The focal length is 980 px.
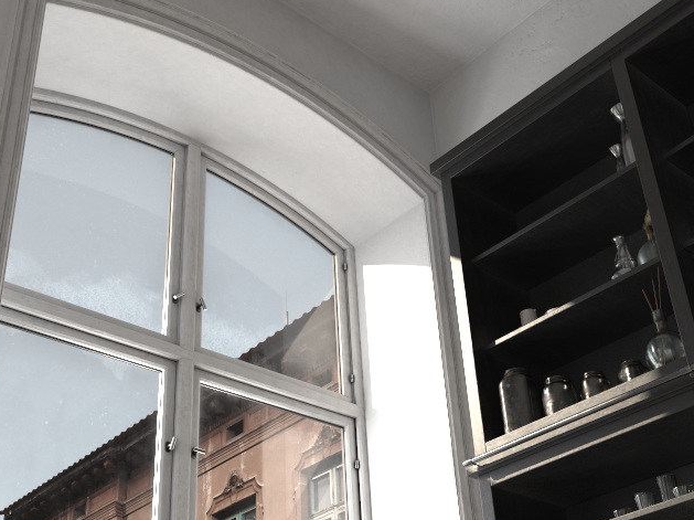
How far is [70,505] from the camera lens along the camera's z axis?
308cm

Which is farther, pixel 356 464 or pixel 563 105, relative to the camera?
pixel 356 464

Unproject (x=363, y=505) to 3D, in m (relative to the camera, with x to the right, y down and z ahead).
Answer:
(0.07, 0.99, 3.90)

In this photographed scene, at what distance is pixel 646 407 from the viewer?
2.78 meters

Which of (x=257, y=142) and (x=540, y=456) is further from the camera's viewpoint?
(x=257, y=142)

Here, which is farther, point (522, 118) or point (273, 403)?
point (273, 403)

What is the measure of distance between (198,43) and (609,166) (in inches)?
63.8

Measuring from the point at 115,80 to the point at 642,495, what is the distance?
244 centimetres

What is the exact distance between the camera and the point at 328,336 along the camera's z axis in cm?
428

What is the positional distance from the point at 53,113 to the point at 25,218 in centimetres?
51

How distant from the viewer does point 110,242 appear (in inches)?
145

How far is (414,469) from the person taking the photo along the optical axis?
3.79 meters

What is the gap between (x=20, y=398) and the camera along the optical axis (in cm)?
314

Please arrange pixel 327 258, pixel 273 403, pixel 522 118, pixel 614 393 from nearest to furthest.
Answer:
1. pixel 614 393
2. pixel 522 118
3. pixel 273 403
4. pixel 327 258

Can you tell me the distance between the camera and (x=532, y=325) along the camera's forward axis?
3291 mm

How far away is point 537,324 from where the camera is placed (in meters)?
3.28

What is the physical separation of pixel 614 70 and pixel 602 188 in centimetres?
41

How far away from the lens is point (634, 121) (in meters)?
3.18

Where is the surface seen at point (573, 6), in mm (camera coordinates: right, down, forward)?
(960, -1075, 4222)

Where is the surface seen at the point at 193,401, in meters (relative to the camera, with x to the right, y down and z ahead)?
(-0.57, 0.52, 3.59)

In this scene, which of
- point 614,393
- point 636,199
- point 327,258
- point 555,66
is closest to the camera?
point 614,393

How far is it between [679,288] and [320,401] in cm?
165

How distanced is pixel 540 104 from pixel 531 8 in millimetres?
1002
